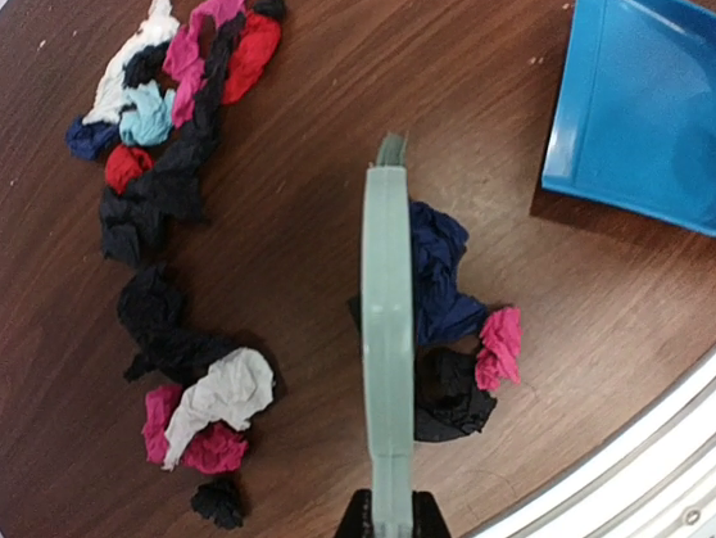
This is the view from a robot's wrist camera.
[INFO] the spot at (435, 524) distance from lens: 7 centimetres.
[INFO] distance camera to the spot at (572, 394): 19 centimetres.
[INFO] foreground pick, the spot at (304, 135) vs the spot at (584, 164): The spot at (584, 164).
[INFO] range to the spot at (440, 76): 22 centimetres.
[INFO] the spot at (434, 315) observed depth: 19 centimetres.
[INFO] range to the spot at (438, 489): 20 centimetres.
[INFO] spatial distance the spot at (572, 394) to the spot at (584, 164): 11 centimetres.
